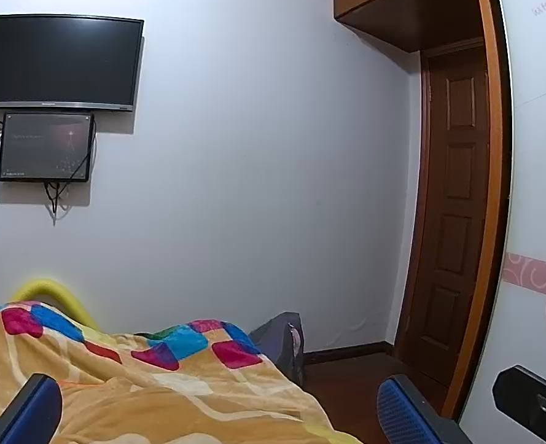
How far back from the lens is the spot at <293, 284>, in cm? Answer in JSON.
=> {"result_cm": 201.1}
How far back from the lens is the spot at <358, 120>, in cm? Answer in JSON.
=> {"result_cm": 212.3}
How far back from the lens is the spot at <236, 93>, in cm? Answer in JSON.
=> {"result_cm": 175.5}
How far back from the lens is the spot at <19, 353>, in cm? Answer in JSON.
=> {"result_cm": 61.9}
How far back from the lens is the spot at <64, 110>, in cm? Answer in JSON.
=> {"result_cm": 135.5}
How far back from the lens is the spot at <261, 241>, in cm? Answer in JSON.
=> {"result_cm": 189.2}
